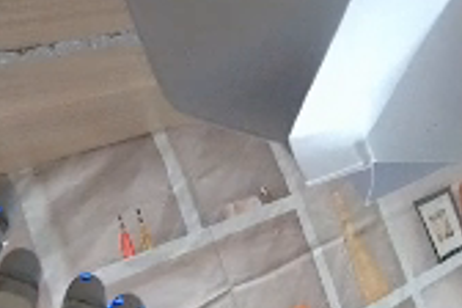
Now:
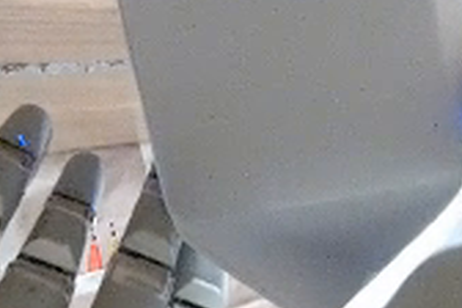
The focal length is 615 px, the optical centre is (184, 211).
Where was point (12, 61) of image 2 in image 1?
[25, 44]
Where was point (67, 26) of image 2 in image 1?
out of view
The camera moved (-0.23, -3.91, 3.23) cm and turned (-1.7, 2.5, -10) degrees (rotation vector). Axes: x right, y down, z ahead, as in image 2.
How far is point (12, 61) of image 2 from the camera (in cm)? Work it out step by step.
In image 1: (25, 44)
Lens distortion: small, but non-square pixels can throw off triangulation
Depth by eye ≈ 27.2 cm
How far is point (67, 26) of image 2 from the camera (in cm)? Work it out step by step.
In image 1: out of view, so can't triangulate
Depth by eye ≈ 24.0 cm
